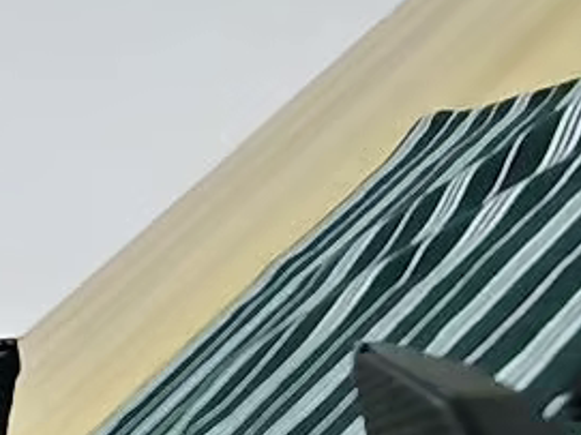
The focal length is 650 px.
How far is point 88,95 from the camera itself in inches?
27.37

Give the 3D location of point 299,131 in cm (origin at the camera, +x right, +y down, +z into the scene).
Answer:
(0.6, -7.7, 61.9)

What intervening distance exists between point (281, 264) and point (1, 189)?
41.0 cm

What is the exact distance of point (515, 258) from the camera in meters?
0.266

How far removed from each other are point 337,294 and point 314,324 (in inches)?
0.81

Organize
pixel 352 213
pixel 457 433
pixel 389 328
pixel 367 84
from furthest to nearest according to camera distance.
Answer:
pixel 367 84 → pixel 352 213 → pixel 389 328 → pixel 457 433

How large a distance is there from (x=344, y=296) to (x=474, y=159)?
10.1 cm

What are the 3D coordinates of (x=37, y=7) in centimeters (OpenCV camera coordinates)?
(-26.3, -22.0, 66.8)

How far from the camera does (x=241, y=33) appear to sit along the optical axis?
2.446 feet

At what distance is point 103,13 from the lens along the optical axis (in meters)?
0.695

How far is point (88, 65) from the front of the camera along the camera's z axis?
27.30 inches

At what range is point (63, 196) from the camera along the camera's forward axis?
69.3cm

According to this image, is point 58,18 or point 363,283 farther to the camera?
point 58,18

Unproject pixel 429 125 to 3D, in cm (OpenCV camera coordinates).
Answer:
(8.3, -5.5, 43.7)

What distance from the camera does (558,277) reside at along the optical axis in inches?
9.43

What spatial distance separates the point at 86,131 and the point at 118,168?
0.173 ft

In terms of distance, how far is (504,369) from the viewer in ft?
0.706

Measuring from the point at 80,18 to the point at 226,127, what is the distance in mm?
195

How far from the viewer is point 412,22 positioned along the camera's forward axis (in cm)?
68.0

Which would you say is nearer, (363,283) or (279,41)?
(363,283)

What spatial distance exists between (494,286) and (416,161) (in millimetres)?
158

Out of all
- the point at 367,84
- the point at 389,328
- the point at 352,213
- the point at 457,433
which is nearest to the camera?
the point at 457,433

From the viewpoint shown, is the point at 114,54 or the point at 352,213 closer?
the point at 352,213
